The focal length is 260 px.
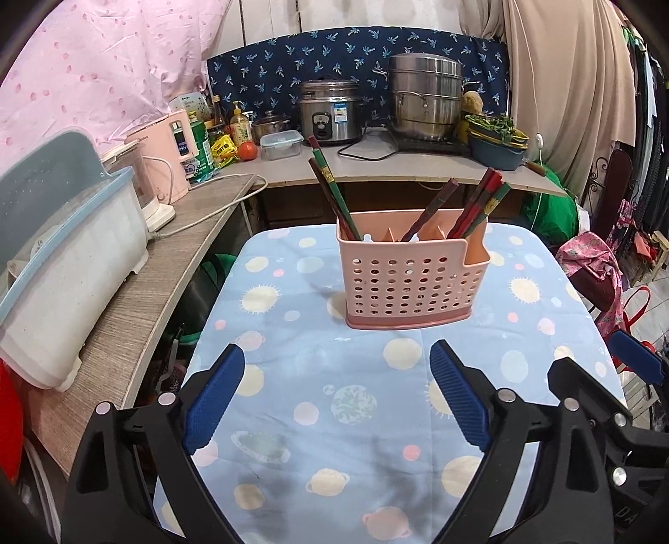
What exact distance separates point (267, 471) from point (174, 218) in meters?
0.566

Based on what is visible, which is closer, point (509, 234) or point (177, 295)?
point (177, 295)

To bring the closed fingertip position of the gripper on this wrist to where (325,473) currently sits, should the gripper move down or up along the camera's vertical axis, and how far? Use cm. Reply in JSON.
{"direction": "down", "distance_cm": 17.8}

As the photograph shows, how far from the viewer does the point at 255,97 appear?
39.40 inches

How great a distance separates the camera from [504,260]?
16.53 inches

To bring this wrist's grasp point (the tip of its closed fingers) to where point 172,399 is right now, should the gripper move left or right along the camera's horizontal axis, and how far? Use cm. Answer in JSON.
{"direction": "left", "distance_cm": 5.3}

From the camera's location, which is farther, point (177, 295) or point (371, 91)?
point (371, 91)

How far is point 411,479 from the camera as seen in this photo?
19.4 cm

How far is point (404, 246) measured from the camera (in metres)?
0.250

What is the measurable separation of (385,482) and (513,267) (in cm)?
42.0

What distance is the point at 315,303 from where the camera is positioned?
15.44 inches

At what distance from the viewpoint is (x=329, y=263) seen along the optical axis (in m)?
0.458

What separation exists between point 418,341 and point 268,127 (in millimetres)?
1034

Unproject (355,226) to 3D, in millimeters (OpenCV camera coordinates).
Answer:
(23, -52, 298)

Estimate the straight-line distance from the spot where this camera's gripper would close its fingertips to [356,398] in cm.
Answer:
18.6

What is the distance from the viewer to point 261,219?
0.891 m

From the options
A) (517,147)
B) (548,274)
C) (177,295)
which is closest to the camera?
(177,295)

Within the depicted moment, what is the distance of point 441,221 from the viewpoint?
0.301 meters

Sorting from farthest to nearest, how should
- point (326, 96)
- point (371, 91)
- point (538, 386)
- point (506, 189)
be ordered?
1. point (371, 91)
2. point (326, 96)
3. point (538, 386)
4. point (506, 189)

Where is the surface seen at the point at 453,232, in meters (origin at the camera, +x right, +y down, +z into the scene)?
(0.126, -0.042, 0.252)

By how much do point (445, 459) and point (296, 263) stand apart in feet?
1.286

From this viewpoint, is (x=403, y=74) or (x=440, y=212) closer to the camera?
(x=440, y=212)

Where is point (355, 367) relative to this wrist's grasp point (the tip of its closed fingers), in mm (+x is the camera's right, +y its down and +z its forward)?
(25, 85, 175)

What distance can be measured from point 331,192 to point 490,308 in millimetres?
292

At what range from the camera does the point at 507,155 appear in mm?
654

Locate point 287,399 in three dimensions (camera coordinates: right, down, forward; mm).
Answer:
(-58, 155, 279)

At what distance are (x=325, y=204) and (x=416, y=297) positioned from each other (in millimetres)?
626
